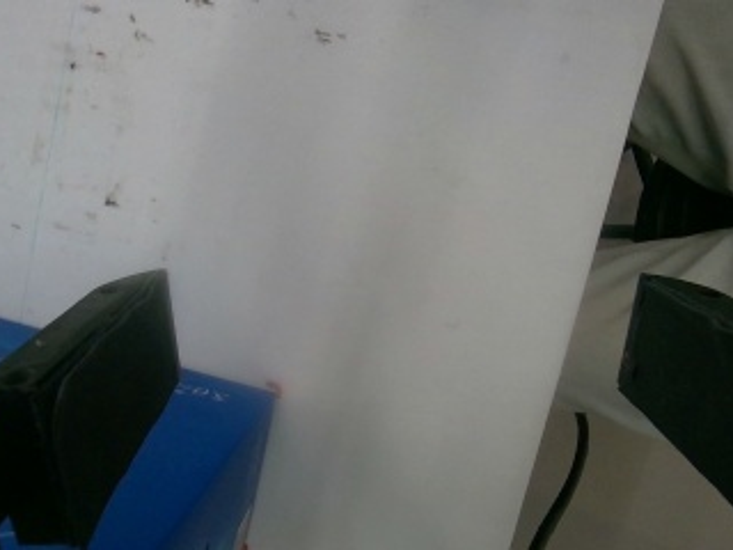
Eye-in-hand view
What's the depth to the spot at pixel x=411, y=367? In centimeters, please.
~27 centimeters.
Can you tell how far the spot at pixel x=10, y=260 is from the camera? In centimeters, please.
~27 centimeters.
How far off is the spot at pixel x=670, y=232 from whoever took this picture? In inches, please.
~19 inches.
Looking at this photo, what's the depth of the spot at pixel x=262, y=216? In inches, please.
~10 inches.
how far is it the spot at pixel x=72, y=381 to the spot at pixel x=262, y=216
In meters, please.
~0.20 meters.
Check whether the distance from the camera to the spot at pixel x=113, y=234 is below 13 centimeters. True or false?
False.
